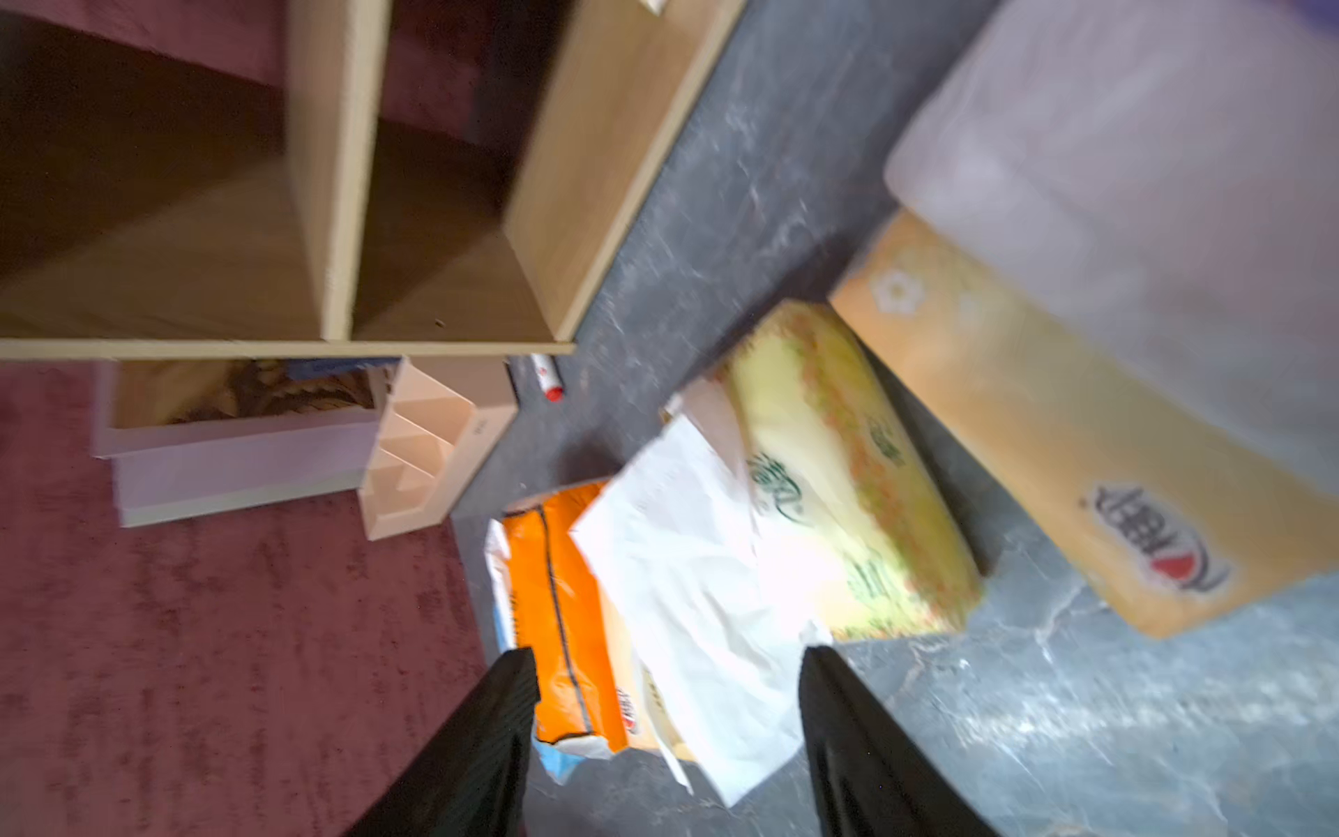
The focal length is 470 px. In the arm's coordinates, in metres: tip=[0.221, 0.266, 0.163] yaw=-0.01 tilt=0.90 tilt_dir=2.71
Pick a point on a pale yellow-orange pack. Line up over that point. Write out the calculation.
Pale yellow-orange pack: pixel (1188, 527)
Spot straight below the gripper: (882, 544)
Error right in the image ≈ 0.067 m
Error up in the image ≈ 0.024 m
Image right, in the arm's axes = (cos(yaw), sin(yaw)) = (cos(-0.01), sin(-0.01)) = (1.000, -0.010)
Image up, in the arm's axes = (-sin(yaw), cos(yaw)) = (0.010, 1.000)
Move = error right × image right + error up × image up = 0.067 × (1.000, -0.010) + 0.024 × (0.010, 1.000) = (0.067, 0.023) m
Goal = tip + move = (0.221, 0.266) + (0.067, 0.023) = (0.288, 0.289) m
Length of the move = √(0.067² + 0.023²) = 0.071 m
Lined up before moving (within 0.02 m)? 0.071 ≥ 0.02, so no
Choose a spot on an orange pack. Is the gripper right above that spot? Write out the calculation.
Orange pack: pixel (555, 588)
Spot straight below the gripper: (882, 544)
Error right in the image ≈ -0.187 m
Error up in the image ≈ -0.080 m
Image right, in the arm's axes = (cos(yaw), sin(yaw)) = (cos(-0.01), sin(-0.01)) = (1.000, -0.010)
Image up, in the arm's axes = (-sin(yaw), cos(yaw)) = (0.010, 1.000)
Move = error right × image right + error up × image up = -0.187 × (1.000, -0.010) + (-0.080) × (0.010, 1.000) = (-0.188, -0.078) m
Goal = tip + move = (0.221, 0.266) + (-0.188, -0.078) = (0.033, 0.188) m
Length of the move = √((-0.188)² + (-0.078)²) = 0.204 m
Lined up (within 0.02 m)? 0.204 ≥ 0.02, so no
